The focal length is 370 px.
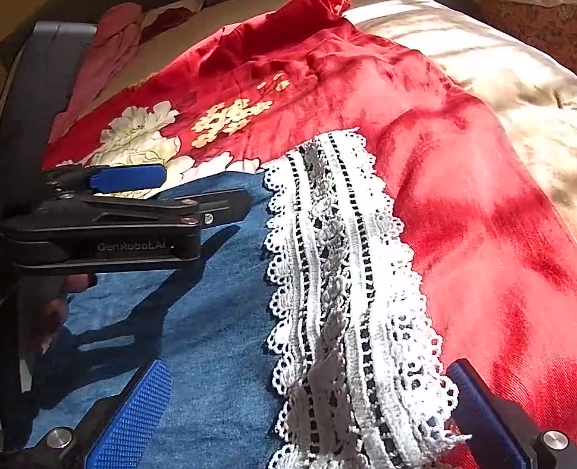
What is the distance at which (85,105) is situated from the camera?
0.930m

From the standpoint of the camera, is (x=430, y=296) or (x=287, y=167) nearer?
(x=430, y=296)

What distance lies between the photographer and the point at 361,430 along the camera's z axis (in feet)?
0.290

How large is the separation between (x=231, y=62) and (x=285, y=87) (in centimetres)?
18.7

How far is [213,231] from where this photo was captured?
0.225 metres

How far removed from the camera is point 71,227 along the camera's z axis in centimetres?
12.2

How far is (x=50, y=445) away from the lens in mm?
61

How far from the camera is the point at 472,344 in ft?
0.399

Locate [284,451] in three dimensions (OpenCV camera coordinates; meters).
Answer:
(-0.002, 0.075, 0.112)

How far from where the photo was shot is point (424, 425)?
0.256 ft

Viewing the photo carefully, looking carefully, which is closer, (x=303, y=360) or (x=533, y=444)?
(x=533, y=444)

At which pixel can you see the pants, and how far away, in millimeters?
(204, 349), 173 millimeters

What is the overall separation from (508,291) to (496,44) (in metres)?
0.330

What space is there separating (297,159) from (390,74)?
14.8 cm

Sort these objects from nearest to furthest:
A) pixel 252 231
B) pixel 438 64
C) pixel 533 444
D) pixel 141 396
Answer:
pixel 533 444
pixel 141 396
pixel 252 231
pixel 438 64

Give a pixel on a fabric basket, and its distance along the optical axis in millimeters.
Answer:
[548, 15], 853 millimeters

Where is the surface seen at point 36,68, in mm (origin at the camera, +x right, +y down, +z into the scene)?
(-98, -66, 106)

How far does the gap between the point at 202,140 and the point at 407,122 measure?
21.4cm

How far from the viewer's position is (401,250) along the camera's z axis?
0.146m
